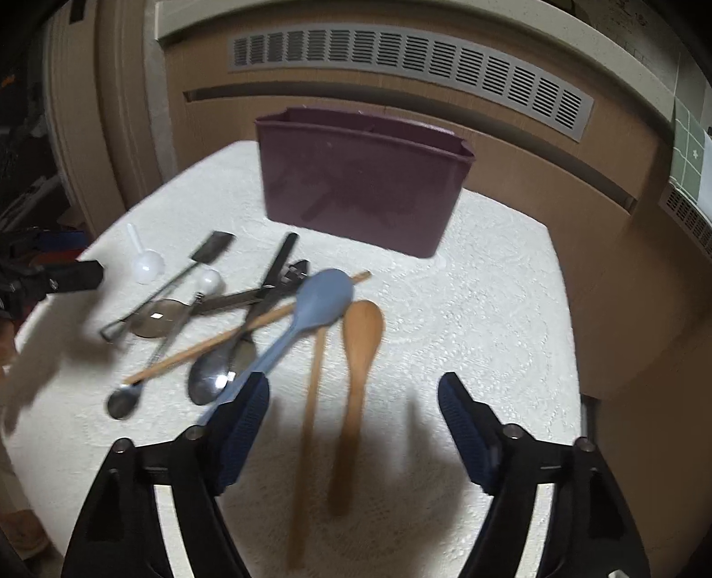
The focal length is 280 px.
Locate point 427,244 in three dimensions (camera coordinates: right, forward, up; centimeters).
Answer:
(6.4, 24.3, 4.1)

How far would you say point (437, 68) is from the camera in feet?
0.914

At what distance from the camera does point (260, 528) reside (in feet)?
0.326

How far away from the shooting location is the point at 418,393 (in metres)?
0.165

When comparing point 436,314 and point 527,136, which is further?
point 527,136

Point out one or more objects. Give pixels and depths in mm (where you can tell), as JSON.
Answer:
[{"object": "blue spoon", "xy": [323, 297], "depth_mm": 185}, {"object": "wooden spoon", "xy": [362, 328], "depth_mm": 187}, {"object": "grey vent", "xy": [401, 63]}, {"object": "maroon holder box", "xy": [360, 184], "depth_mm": 217}, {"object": "wooden stick", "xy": [312, 383], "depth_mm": 162}]

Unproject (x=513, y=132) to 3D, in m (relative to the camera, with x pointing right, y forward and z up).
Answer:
(0.225, 0.307, 0.228)

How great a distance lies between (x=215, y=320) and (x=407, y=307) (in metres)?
0.147

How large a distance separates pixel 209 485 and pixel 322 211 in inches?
9.07

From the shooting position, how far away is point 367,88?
33.9cm

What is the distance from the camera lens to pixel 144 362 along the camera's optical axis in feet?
0.501

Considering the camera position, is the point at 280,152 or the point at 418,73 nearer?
the point at 280,152

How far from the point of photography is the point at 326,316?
0.596 feet

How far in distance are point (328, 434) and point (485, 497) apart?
0.347 feet

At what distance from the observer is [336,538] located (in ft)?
0.332

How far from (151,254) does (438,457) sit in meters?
0.299

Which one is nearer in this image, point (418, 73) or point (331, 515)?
point (331, 515)

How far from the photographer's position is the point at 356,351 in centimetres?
17.6
